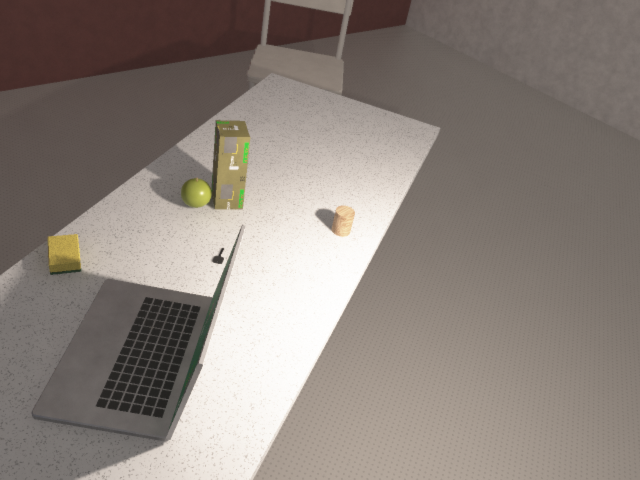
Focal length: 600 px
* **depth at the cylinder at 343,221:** 1.44 m
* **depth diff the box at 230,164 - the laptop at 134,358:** 0.33 m
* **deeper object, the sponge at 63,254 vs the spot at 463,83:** the spot at 463,83
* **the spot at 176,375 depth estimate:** 1.06 m
